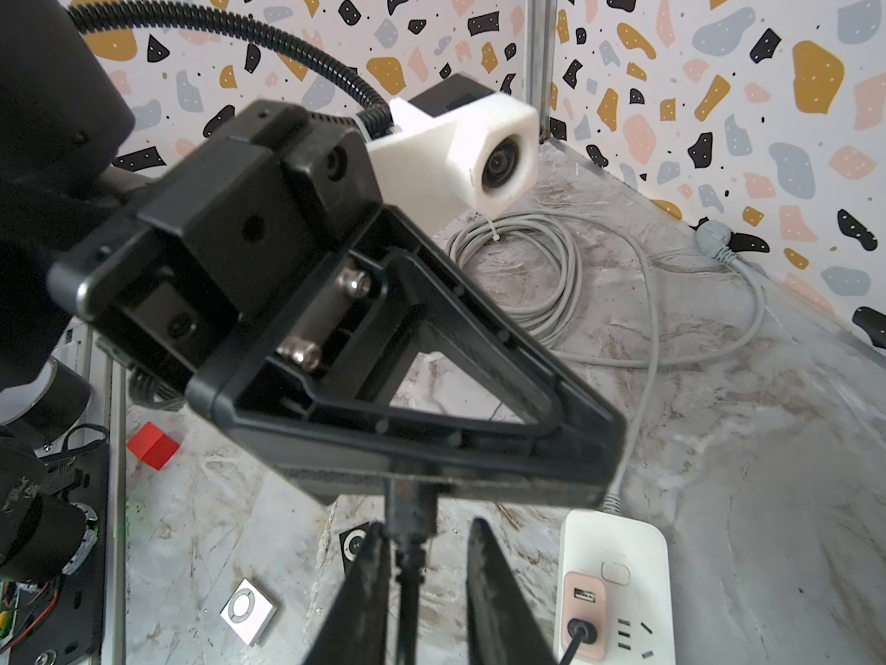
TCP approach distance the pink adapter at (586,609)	8.8 centimetres
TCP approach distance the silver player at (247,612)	13.6 centimetres
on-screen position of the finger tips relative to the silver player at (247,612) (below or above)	above
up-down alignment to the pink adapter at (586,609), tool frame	down by 18.0 centimetres
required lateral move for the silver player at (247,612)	left
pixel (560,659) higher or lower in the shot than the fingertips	lower
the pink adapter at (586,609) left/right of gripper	right
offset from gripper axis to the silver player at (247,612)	left by 15.1 centimetres / down by 27.5 centimetres
